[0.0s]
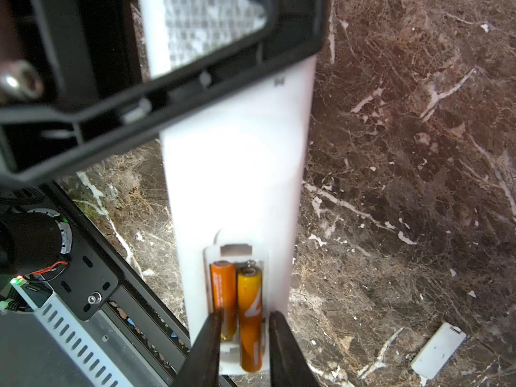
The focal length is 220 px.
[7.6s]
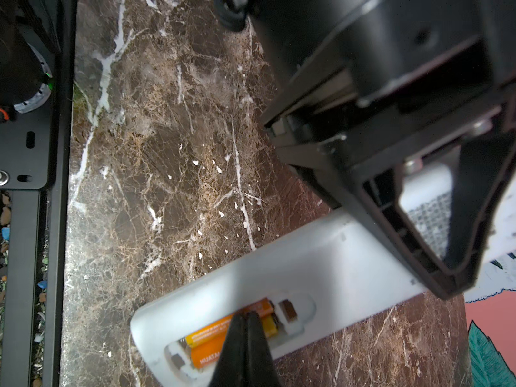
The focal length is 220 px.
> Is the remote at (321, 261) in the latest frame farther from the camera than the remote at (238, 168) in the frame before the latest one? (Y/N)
Y
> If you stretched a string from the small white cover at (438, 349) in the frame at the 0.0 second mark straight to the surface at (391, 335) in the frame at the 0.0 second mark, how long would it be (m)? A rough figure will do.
0.04m
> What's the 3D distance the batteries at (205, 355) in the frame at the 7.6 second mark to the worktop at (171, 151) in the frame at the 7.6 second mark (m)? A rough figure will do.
0.22m
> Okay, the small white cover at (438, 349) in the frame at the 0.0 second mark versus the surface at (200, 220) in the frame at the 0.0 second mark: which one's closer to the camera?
the surface at (200, 220) in the frame at the 0.0 second mark
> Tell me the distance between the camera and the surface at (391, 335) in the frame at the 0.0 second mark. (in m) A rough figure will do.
0.25m
